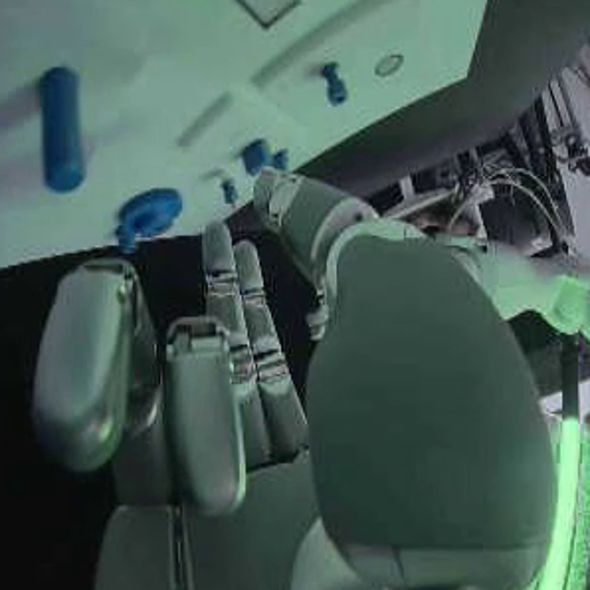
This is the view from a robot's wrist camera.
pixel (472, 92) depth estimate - 250 mm.
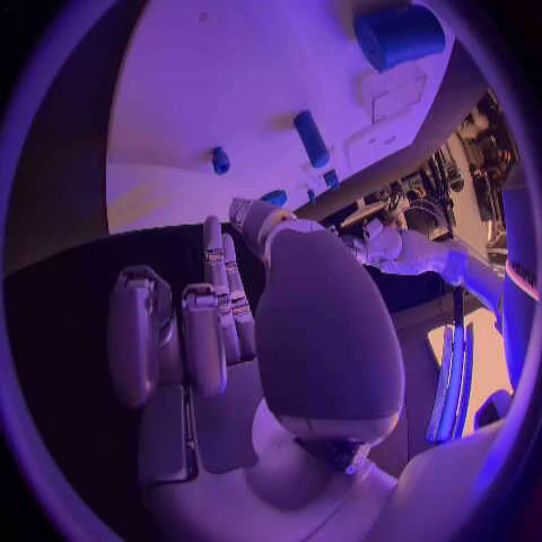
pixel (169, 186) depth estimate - 122 mm.
